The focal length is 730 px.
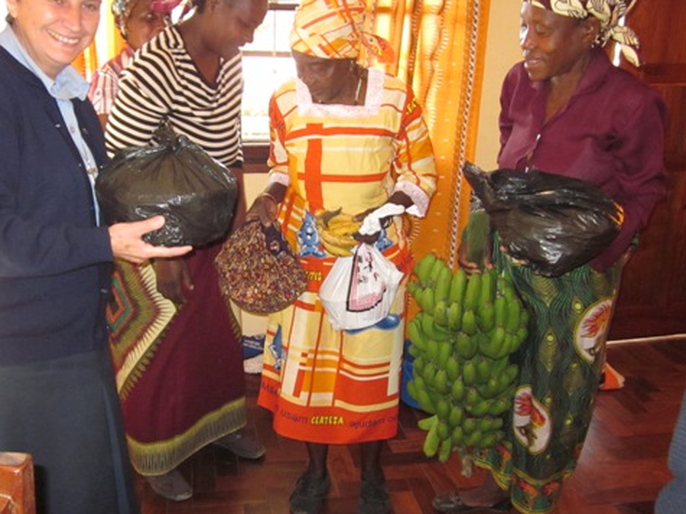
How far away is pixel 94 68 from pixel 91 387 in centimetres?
189

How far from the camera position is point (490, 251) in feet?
7.50

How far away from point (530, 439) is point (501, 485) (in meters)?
0.25

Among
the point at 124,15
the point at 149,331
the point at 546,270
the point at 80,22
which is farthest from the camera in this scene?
the point at 124,15

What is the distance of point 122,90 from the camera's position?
213 cm

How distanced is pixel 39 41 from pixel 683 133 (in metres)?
3.35

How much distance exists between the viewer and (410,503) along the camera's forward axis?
2598 mm

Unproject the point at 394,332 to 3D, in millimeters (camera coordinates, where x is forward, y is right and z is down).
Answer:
(2297, 163, 240)

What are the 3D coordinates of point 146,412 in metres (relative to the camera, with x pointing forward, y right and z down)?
(2.44, -0.67, 0.53)

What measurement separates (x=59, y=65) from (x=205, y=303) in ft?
3.78

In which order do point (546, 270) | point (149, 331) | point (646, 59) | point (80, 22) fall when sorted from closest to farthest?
point (80, 22), point (546, 270), point (149, 331), point (646, 59)

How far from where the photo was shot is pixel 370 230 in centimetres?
211

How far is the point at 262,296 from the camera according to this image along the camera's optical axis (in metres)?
2.09

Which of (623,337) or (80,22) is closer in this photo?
(80,22)

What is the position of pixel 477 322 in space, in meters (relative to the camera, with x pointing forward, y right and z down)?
(2.10, 0.38, 0.19)

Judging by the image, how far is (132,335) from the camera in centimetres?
240

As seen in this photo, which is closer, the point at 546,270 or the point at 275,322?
the point at 546,270

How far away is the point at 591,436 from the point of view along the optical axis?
313 cm

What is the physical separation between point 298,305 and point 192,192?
0.85 meters

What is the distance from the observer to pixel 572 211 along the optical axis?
1.89 m

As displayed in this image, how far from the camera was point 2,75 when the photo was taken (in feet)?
4.42

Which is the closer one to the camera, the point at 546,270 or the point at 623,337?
the point at 546,270

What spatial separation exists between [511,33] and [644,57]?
631 mm
